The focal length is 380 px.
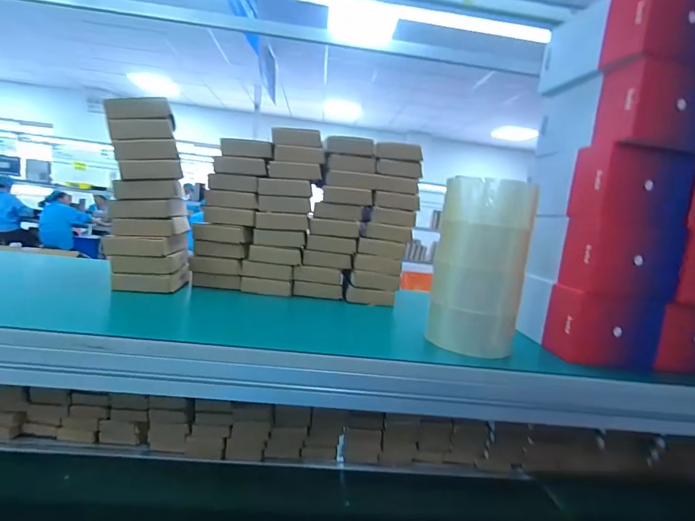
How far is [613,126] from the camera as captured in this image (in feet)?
1.47

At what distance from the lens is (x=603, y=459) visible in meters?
0.91

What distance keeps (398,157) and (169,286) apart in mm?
412

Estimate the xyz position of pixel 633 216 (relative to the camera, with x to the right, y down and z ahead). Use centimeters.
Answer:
(33.2, -5.2, 44.4)

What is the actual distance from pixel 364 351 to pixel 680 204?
462 mm

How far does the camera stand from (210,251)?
1.922ft

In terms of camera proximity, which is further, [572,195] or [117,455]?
[117,455]

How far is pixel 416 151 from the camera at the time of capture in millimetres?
656

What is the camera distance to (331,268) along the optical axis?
621 mm

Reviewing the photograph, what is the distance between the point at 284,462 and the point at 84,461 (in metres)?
0.39

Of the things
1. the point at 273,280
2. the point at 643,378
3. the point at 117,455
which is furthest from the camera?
the point at 117,455

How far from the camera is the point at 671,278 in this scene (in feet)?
1.46

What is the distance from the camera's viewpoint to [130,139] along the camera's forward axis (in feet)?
1.66

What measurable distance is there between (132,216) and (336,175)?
300 millimetres

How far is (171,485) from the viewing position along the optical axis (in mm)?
751

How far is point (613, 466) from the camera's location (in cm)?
91.1

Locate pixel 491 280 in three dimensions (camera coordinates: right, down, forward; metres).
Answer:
(0.167, 0.023, 0.441)

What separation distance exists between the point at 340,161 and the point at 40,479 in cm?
81.1

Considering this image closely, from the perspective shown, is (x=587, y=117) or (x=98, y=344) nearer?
(x=98, y=344)

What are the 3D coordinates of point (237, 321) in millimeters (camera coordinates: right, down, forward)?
(-180, 99, 621)

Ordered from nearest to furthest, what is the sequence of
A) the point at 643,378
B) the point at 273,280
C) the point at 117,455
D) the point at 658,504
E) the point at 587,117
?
1. the point at 643,378
2. the point at 587,117
3. the point at 273,280
4. the point at 117,455
5. the point at 658,504

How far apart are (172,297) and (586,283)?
573mm

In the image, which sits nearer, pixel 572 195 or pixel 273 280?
pixel 572 195
